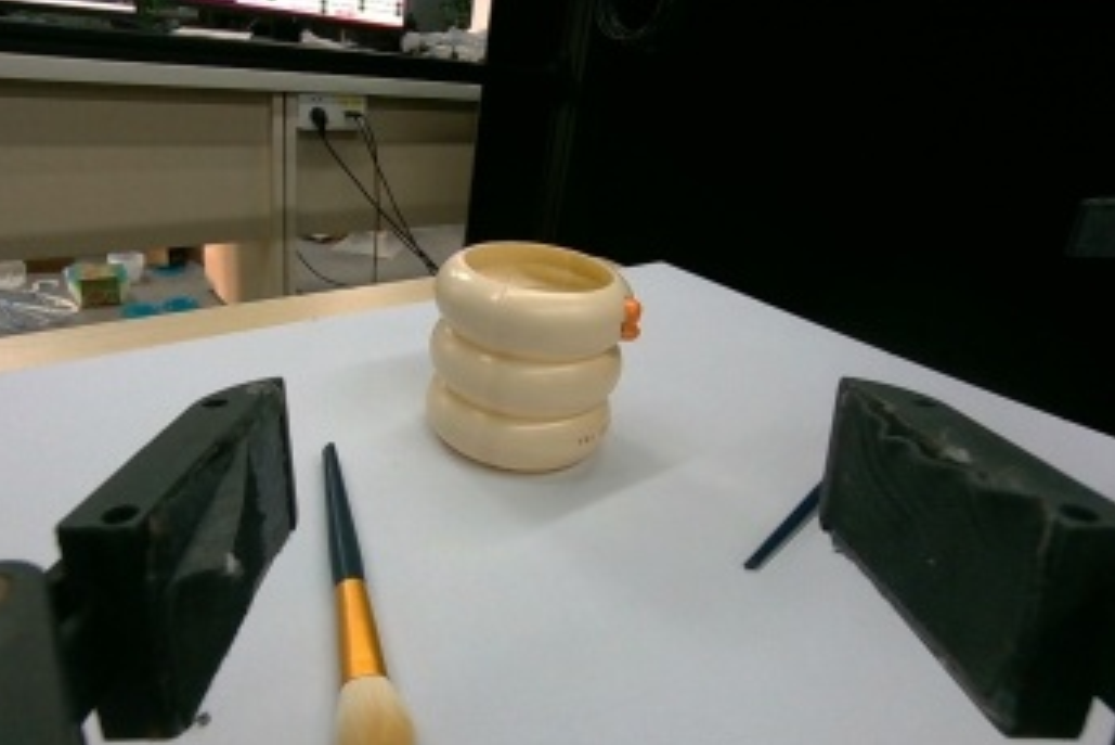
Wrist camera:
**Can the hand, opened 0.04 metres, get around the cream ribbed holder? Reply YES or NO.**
NO.

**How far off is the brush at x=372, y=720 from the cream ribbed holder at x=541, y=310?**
0.183 metres.

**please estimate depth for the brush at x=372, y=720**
0.216 metres.

